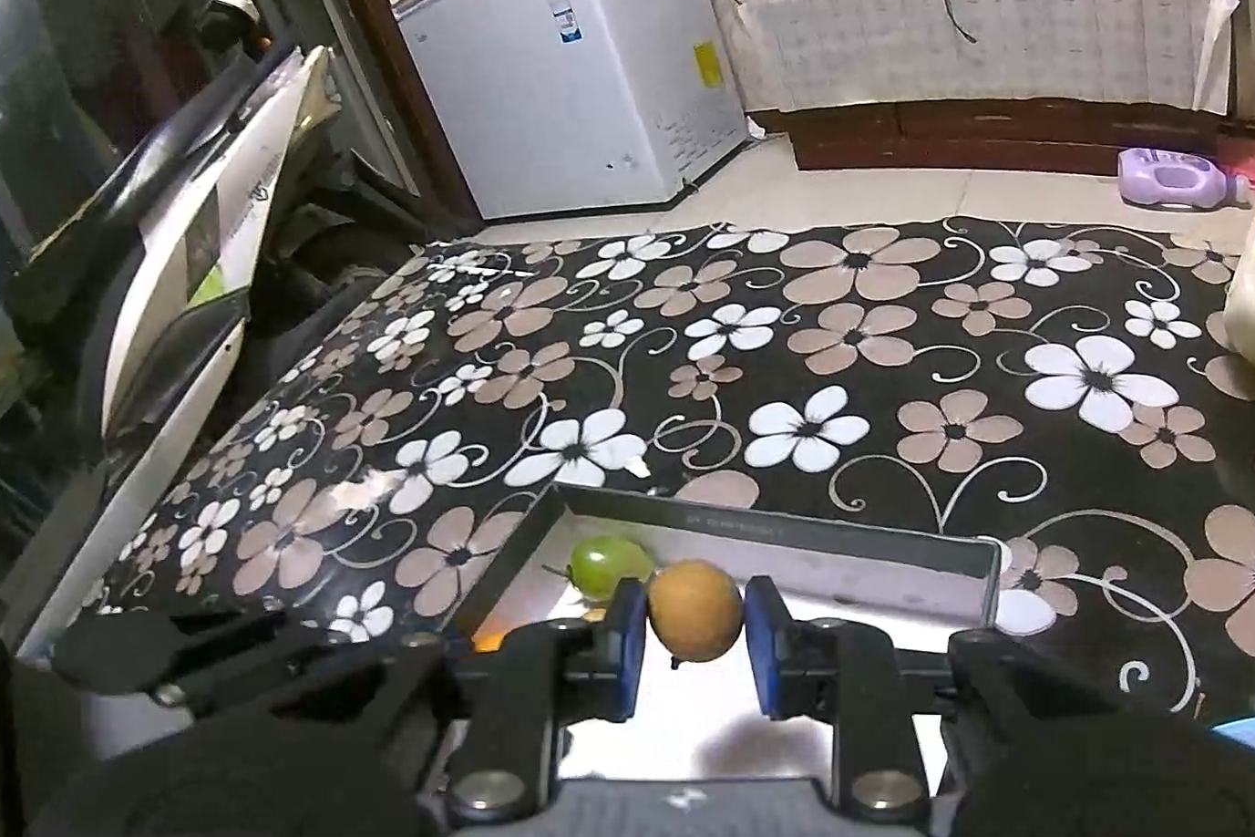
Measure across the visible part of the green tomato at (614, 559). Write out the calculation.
True size ≈ 2.9 cm
Opposite edges: (572, 582), (639, 546)
Size in the image = √((639 - 572)² + (582 - 546)²) = 76 px
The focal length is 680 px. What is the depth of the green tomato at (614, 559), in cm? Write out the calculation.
Depth = focal length × true size / size in the image = 680 × 2.9 / 76 = 25.9 cm
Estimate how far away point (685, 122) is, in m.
1.811
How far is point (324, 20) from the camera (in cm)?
175.2
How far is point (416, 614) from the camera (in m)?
0.291
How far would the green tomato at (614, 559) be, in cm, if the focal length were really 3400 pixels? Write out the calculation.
Depth = focal length × true size / size in the image = 3400 × 2.9 / 76 = 129.7 cm
